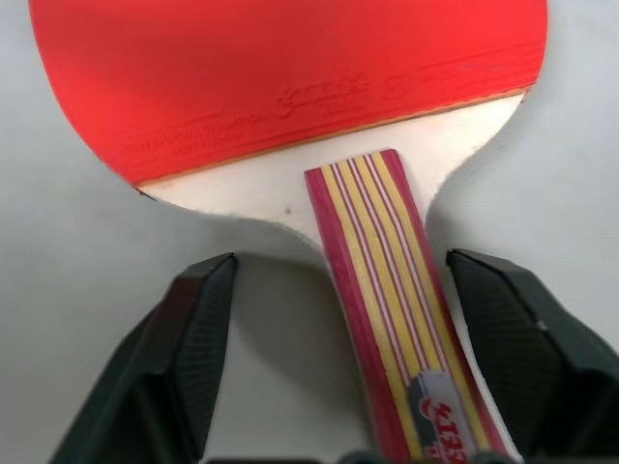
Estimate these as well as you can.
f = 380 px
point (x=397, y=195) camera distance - 96 millimetres
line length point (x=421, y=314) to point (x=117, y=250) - 81 millimetres
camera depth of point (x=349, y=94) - 104 millimetres
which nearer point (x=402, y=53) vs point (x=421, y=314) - point (x=421, y=314)
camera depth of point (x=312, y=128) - 102 millimetres
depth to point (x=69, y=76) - 97 millimetres
